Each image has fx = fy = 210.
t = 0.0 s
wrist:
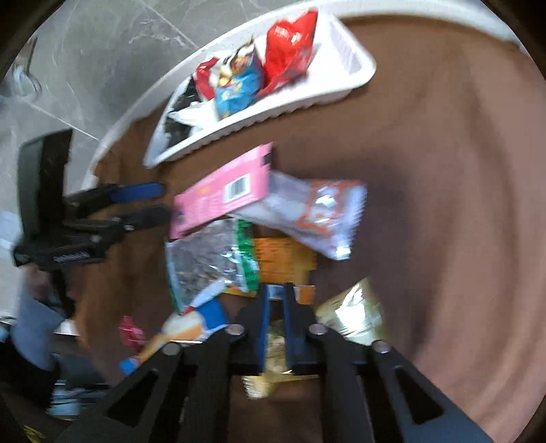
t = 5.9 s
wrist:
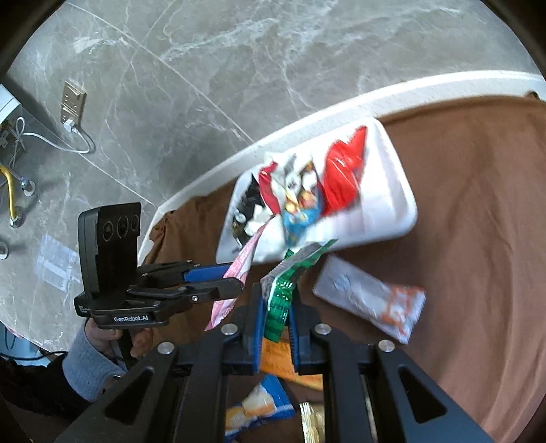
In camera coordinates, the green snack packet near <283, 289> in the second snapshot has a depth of 10.0 centimeters.
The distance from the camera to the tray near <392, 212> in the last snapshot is 19.5 centimeters.
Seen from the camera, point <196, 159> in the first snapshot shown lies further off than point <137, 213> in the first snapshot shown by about 8.0 centimeters.
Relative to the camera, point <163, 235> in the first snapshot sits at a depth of 21.5 centimeters.
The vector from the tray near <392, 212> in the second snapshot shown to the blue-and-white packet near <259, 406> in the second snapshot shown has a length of 25.2 centimeters.
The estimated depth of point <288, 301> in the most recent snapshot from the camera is 9.9 centimeters.
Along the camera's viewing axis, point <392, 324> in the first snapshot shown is 10.1 centimeters out.
